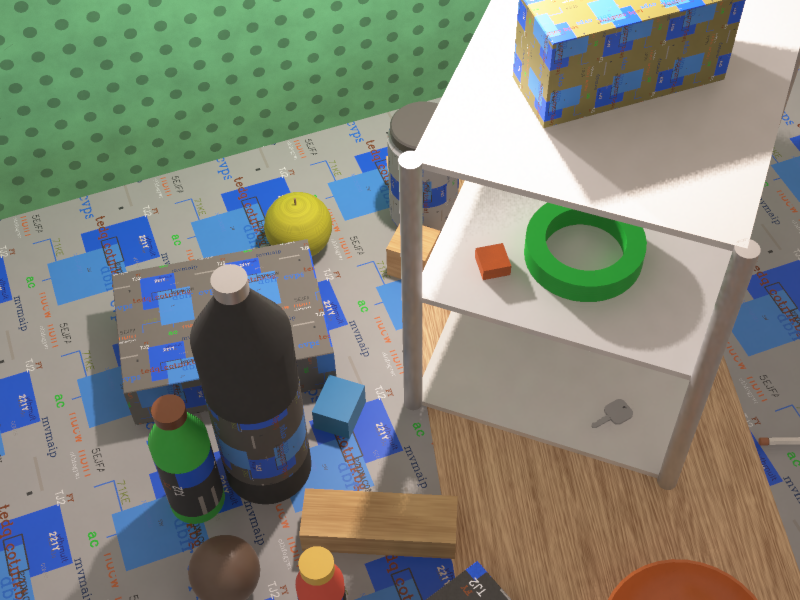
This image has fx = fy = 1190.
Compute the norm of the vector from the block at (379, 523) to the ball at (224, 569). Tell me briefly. Approximately 15.4 cm.
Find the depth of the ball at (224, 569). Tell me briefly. It's about 107.6 cm away.
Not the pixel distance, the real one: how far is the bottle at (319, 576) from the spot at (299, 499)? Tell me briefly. 19.9 cm
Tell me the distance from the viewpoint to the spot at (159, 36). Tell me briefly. That's 140.0 cm.
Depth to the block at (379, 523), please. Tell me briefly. 113.3 cm.
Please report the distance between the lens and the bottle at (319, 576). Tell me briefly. I'd estimate 99.5 cm.
